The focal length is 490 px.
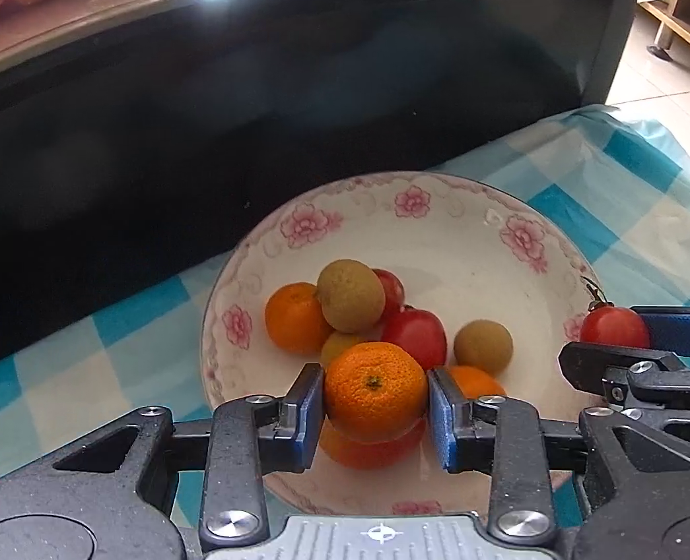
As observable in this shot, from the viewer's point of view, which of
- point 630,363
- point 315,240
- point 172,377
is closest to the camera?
point 630,363

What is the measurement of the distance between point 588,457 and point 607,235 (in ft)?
0.702

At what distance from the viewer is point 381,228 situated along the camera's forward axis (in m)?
0.253

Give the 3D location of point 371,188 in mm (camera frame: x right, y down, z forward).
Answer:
(13, -47, 250)

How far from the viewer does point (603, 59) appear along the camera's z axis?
28.7 cm

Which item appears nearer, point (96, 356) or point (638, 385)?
point (638, 385)

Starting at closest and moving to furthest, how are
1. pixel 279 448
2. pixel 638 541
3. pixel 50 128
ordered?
pixel 638 541
pixel 279 448
pixel 50 128

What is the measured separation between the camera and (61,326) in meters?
0.239

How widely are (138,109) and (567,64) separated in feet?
0.861

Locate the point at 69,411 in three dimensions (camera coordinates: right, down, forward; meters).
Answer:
(-0.138, 0.065, 0.212)

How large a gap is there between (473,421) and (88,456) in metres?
0.082

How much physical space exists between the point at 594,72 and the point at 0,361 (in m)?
0.424

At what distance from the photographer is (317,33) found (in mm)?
199

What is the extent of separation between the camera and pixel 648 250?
0.816ft

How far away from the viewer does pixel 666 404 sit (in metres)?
0.111

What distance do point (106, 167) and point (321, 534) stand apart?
0.193m

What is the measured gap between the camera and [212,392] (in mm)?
185

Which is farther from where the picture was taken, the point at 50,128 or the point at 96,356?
the point at 96,356

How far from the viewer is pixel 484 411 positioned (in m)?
0.105

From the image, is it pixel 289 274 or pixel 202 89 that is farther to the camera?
pixel 289 274

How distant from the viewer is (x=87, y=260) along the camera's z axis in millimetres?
226

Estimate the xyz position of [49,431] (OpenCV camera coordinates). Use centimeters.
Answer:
(-14.8, 7.5, 20.5)

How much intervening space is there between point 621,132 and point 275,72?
240 mm
